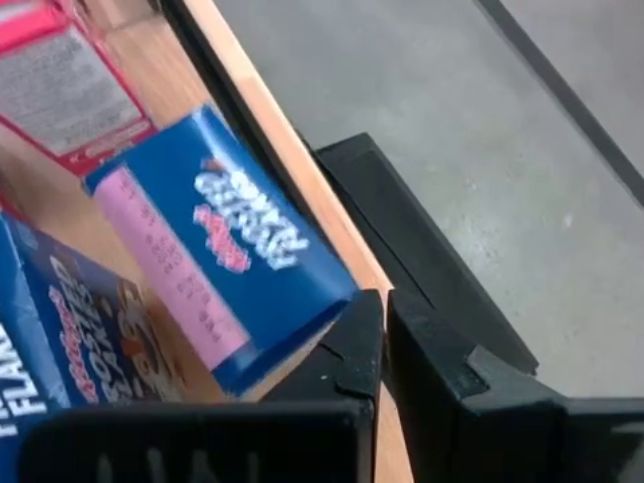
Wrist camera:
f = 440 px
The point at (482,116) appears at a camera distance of 1.3 m.
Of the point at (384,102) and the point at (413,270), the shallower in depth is the point at (413,270).
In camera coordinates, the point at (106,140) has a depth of 0.2 m.
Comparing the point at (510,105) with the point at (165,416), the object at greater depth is the point at (510,105).
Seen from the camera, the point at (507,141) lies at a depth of 1.3 m.
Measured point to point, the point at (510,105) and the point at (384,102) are 0.4 m apart.
